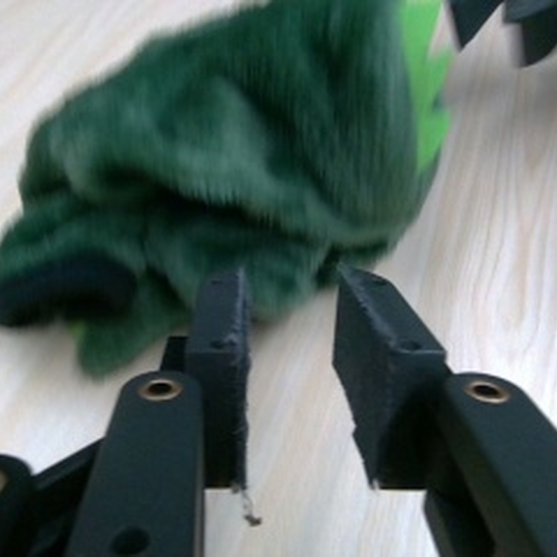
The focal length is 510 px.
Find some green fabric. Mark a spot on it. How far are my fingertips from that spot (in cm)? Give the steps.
Where the fingertips would meet: at (291, 312), depth ≈ 11.4 cm
Green fabric: at (242, 156), depth ≈ 15.6 cm
Forward = object depth - fingertip depth = 15.6 - 11.4 = 4.2 cm
Right of the fingertips ≈ -1.1 cm
Down from the fingertips ≈ -4.5 cm
Total distance = sqrt(forward^2 + right^2 + down^2) = sqrt(4.2^2 + (-1.1)^2 + (-4.5)^2) = 6.3 cm
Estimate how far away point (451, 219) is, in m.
0.23
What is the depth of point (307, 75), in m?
0.15
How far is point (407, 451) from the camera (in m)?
0.08
